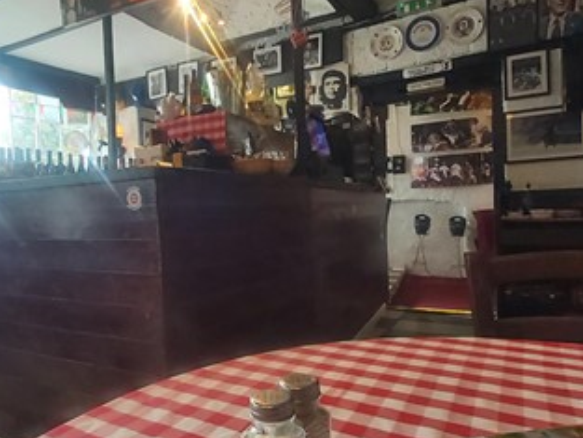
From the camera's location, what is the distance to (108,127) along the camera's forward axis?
7.01ft

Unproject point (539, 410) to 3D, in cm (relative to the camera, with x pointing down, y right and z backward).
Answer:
(27, 34, -69)

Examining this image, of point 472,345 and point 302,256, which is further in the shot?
point 302,256

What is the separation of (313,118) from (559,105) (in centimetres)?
292

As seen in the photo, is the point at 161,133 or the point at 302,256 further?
the point at 302,256

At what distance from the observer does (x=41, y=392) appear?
1.82 m

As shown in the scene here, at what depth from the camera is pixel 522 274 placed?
1.21 metres

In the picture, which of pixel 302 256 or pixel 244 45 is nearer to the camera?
pixel 302 256

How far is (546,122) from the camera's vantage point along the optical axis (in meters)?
4.97

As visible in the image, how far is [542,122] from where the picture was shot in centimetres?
499

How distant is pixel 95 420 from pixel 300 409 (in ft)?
1.13

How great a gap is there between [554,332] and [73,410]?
5.42ft

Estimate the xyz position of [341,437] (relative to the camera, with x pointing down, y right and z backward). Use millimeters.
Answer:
(286, 62, -617)

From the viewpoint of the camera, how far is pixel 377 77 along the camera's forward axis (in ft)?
18.2

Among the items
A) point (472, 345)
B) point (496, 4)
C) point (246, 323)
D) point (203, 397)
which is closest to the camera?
point (203, 397)

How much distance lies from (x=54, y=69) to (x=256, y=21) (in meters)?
3.26

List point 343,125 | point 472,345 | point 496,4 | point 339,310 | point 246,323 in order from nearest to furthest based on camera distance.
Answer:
point 472,345
point 246,323
point 339,310
point 343,125
point 496,4

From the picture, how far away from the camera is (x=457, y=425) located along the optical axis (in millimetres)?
646

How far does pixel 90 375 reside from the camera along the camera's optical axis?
1.71 metres

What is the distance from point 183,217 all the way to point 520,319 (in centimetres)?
107

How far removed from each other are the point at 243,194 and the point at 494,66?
4.07m

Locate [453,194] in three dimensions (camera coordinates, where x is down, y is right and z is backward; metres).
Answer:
(-0.26, 1.76, -5.52)

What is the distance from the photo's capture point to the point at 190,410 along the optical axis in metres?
0.69
